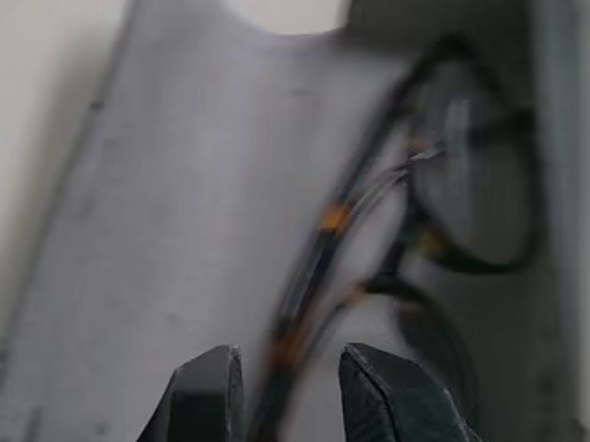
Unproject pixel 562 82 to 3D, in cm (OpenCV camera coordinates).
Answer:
(5.3, -2.7, 15.2)

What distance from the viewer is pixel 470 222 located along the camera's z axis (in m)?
0.169

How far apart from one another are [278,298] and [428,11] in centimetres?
8.0

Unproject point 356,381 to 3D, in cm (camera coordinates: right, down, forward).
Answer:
(0.8, 2.0, 8.9)

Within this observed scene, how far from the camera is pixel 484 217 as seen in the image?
0.169m

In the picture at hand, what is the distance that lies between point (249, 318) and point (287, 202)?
0.031 metres

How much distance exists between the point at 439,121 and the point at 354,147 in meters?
0.021

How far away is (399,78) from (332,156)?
0.028 m

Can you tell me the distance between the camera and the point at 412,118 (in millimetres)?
185

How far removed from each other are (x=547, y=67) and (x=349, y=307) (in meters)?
0.064

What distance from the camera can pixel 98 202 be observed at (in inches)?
5.46

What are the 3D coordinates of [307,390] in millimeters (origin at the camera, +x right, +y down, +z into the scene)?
(3, 36, 151)

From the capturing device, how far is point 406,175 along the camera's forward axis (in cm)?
17.8

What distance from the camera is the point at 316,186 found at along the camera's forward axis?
17.6 cm

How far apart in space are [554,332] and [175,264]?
0.265ft

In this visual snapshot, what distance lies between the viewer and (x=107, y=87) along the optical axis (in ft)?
0.447

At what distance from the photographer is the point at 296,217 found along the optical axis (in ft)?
0.564

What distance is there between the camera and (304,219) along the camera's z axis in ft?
0.563
